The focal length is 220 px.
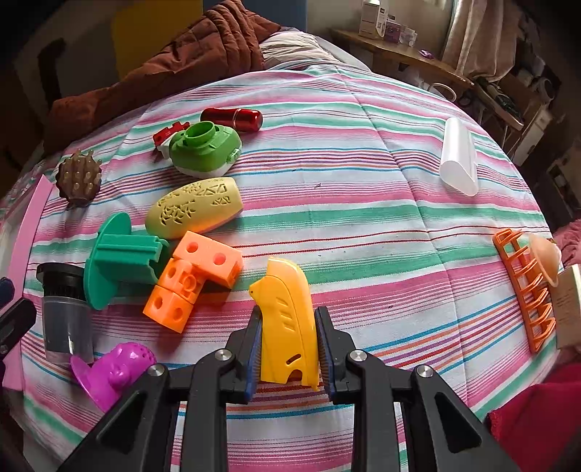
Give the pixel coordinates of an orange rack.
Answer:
(523, 291)

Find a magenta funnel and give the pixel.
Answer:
[113,374]

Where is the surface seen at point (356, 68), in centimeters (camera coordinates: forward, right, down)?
(33.3, 14.2, -39.1)

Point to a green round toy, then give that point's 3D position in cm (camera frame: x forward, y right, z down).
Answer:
(205, 149), at (15.4, -6.6, -8.3)

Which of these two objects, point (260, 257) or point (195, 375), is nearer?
point (195, 375)

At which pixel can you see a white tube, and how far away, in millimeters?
[459, 158], 173 millimeters

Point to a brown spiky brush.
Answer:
[78,180]

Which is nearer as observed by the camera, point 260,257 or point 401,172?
point 260,257

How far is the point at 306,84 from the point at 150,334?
1.187 ft

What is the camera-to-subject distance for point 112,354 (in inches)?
3.39

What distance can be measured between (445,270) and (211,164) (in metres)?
0.202

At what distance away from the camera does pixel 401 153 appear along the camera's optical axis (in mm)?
204

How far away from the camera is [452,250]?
0.151 metres

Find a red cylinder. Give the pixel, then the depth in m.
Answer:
[232,120], 0.198 m

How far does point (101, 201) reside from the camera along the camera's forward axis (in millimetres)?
173

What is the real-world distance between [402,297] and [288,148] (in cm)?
16.5

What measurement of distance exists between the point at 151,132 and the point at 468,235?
383 millimetres

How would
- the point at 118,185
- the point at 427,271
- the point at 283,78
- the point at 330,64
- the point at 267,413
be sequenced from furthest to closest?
the point at 330,64 > the point at 283,78 > the point at 118,185 > the point at 427,271 > the point at 267,413

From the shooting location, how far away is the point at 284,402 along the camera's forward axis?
10.5 cm

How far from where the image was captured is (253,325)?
3.87 inches

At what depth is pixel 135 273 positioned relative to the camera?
0.370 feet

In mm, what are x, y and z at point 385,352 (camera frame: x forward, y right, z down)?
(118, 59, 60)

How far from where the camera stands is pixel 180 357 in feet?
0.376
